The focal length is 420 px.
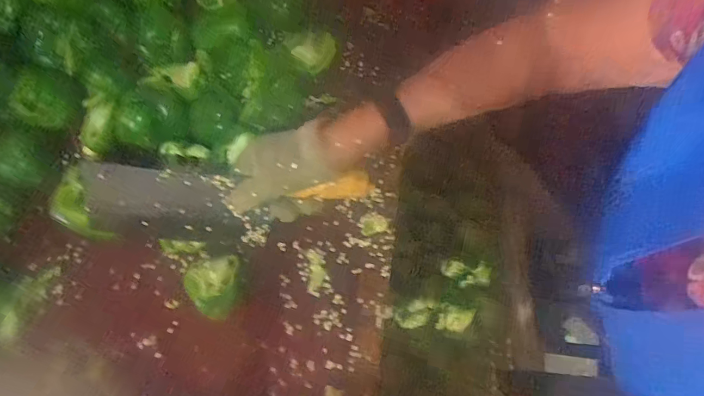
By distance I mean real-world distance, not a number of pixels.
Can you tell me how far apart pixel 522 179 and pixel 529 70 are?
0.540ft

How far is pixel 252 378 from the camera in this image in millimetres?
395

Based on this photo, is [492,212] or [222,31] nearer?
[222,31]

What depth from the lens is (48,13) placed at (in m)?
0.43

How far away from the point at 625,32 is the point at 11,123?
0.57 meters

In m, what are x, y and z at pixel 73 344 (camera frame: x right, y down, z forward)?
(-0.280, 0.147, 0.418)

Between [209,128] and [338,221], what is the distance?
6.88 inches

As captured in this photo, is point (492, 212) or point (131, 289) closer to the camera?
point (131, 289)

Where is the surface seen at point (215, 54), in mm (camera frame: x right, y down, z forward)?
(-157, -164, 477)

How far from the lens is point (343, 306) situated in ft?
1.41

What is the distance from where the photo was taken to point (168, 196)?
0.40 m

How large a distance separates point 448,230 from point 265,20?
0.39 metres

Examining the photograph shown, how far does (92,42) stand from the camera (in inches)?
18.18

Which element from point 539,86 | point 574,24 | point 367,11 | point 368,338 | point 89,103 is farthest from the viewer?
point 367,11

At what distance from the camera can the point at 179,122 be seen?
0.44 metres

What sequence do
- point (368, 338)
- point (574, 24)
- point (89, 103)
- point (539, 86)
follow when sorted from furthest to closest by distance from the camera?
point (89, 103) > point (368, 338) > point (539, 86) > point (574, 24)

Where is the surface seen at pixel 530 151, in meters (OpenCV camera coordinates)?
(0.197, -0.051, 0.459)

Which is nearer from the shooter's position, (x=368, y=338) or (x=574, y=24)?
(x=574, y=24)

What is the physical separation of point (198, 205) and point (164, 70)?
0.18 m

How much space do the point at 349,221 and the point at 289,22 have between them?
260 millimetres

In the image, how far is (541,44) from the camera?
34.5cm

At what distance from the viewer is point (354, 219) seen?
1.508ft

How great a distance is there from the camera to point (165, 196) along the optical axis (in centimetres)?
40.0
